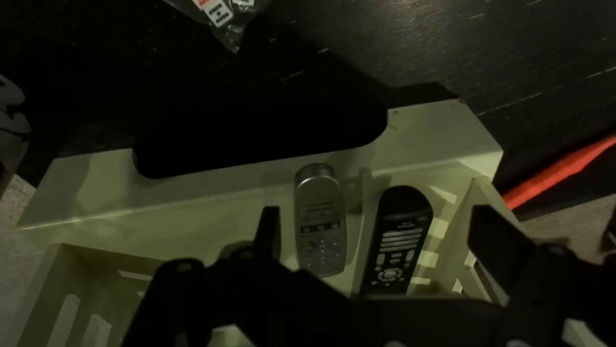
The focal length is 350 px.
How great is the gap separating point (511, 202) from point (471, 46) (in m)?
0.24

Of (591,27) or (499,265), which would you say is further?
(591,27)

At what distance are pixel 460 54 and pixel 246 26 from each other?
0.639 feet

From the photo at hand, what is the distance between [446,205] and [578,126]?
207mm

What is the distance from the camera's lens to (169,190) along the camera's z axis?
307 millimetres

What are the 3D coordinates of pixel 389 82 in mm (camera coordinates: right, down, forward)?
(76, -90, 338)

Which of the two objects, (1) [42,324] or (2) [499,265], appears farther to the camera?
(1) [42,324]

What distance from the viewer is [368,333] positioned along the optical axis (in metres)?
0.07

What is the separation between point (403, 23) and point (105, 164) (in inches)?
11.87

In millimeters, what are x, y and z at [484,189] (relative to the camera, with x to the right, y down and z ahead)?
(155, 12, 314)

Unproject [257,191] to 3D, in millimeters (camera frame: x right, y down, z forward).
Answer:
(-45, 13, 300)

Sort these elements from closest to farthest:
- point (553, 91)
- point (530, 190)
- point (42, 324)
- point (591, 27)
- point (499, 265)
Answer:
point (499, 265)
point (42, 324)
point (591, 27)
point (553, 91)
point (530, 190)

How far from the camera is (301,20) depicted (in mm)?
289

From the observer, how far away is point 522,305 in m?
0.08

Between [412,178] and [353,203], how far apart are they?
0.06 meters

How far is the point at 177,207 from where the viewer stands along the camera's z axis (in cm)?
29.7

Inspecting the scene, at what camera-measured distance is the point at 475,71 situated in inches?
13.40

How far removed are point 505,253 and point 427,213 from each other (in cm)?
17.7

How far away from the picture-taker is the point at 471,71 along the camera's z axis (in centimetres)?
34.0

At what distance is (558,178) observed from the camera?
0.45 metres

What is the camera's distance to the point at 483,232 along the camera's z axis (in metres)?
0.15

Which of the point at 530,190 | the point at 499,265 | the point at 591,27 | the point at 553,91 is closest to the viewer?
the point at 499,265

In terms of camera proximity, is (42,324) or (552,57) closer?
(42,324)
